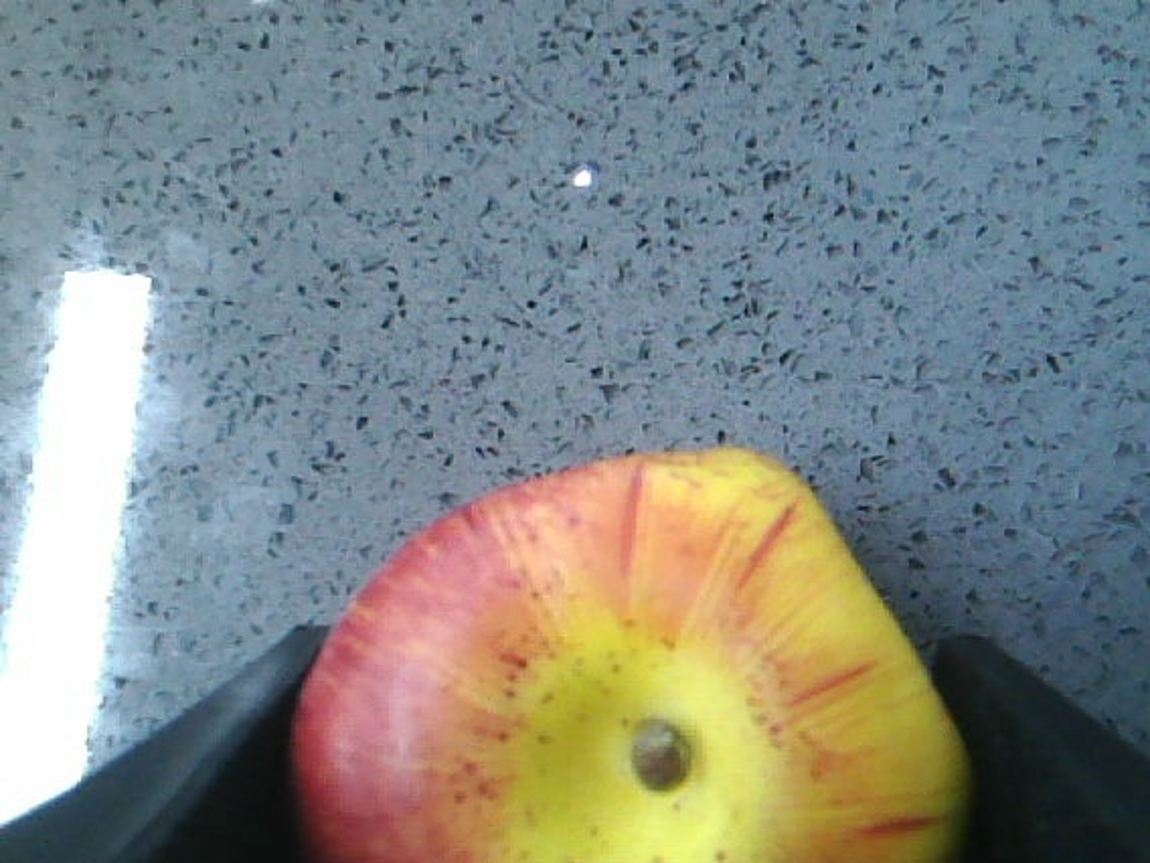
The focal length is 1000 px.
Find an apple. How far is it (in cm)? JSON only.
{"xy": [622, 728], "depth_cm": 9.1}
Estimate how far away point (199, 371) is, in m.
0.16
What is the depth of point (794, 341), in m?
0.16
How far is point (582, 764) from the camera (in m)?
0.09
